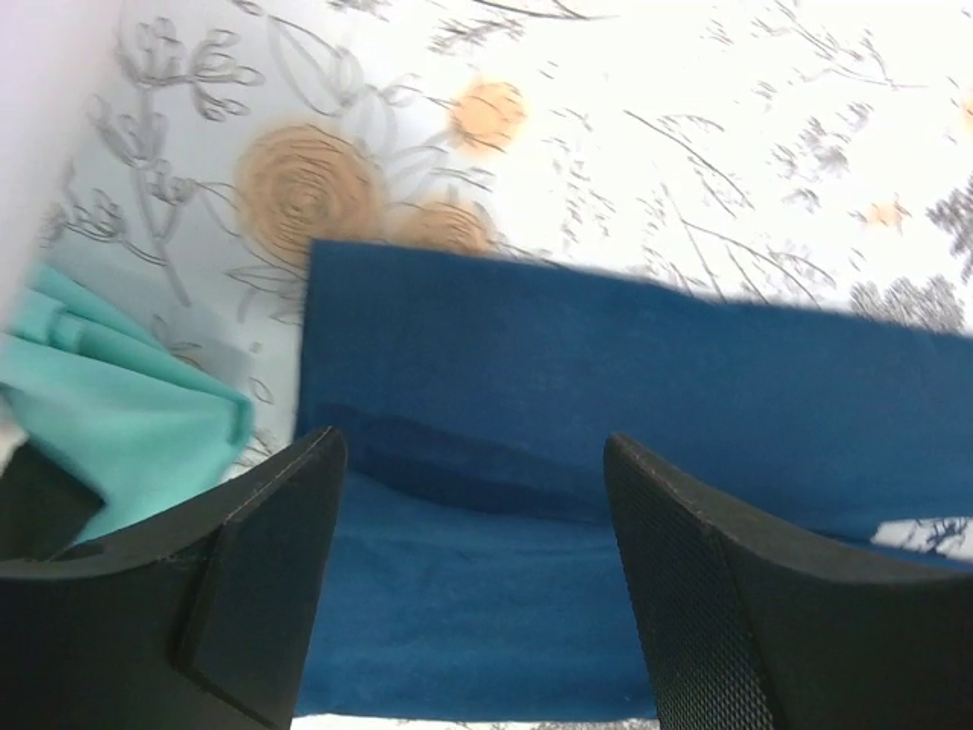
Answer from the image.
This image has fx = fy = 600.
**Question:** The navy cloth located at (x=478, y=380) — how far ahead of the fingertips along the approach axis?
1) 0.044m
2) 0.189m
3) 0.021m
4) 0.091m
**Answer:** 1

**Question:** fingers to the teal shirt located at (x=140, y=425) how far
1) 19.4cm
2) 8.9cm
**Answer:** 2

